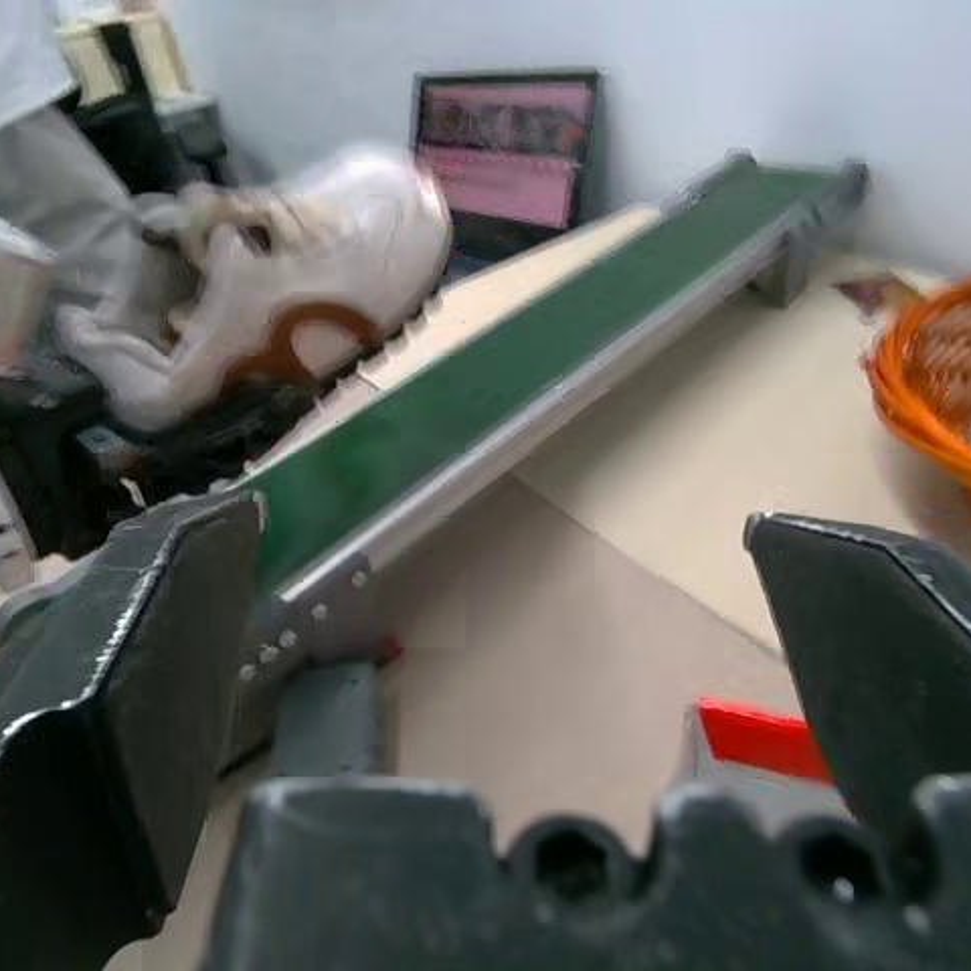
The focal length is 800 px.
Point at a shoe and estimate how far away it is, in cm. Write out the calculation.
Position in the image: (324, 261)
Edges: (230, 195), (285, 379)
Span in the image = sqrt((285 - 230)^2 + (379 - 195)^2) = 192 px
Real span ≈ 6.4 cm
Distance = focal length * real span / span in the image = 800 * 6.4 / 192 = 26.7 cm
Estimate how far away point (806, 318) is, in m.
0.573
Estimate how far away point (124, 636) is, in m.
0.063
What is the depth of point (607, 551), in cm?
41.3
